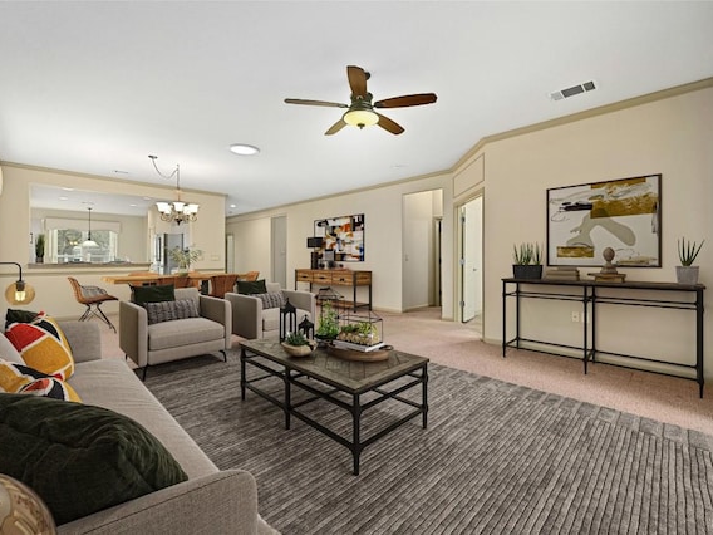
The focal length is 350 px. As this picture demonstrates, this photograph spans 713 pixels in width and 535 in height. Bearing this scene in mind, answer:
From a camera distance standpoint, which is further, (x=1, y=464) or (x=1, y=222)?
(x=1, y=222)

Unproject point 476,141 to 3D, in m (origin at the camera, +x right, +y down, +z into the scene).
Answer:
(1.53, -1.61, 4.46)

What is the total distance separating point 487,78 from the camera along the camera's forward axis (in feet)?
9.48

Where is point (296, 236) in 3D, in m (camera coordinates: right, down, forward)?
(-1.52, -0.79, 8.99)

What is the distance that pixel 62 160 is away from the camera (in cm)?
528

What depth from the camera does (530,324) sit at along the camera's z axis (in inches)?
157

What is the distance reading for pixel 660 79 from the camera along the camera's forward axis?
9.48ft

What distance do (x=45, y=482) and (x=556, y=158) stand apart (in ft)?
14.4

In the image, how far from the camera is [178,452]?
1.25 meters

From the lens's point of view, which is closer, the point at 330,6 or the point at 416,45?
the point at 330,6

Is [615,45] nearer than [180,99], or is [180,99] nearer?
[615,45]

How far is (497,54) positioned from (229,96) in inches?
90.1

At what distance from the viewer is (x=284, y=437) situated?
2.12 m

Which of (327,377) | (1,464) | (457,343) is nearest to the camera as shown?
(1,464)

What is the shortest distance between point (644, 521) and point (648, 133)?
3224 millimetres

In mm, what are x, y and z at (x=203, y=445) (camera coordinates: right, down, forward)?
(-885, 1032, 2044)

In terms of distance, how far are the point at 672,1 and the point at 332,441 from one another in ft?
10.7

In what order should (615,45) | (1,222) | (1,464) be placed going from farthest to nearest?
(1,222) → (615,45) → (1,464)

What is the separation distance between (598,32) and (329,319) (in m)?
2.63

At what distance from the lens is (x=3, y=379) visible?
1.19 metres

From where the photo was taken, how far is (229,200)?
862 centimetres

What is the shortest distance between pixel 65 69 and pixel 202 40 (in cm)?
130

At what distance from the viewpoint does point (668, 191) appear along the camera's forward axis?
10.2 feet
